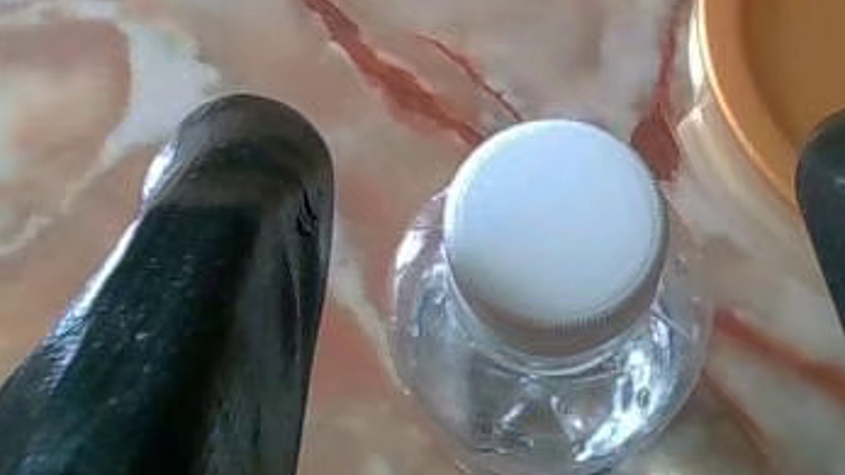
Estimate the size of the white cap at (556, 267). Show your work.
Real span: about 3.1 cm
Edges: (556, 120), (556, 354)
Span in the image = 354 - 120 = 234 px
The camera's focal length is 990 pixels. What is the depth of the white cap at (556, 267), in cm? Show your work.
Distance from the camera = focal length * real span / span in the image = 990 * 3.1 / 234 = 13.1 cm
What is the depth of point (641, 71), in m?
0.29
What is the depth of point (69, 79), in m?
0.29
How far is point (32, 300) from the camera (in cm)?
26.3
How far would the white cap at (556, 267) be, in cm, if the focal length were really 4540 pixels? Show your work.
Distance from the camera = focal length * real span / span in the image = 4540 * 3.1 / 234 = 60.1 cm
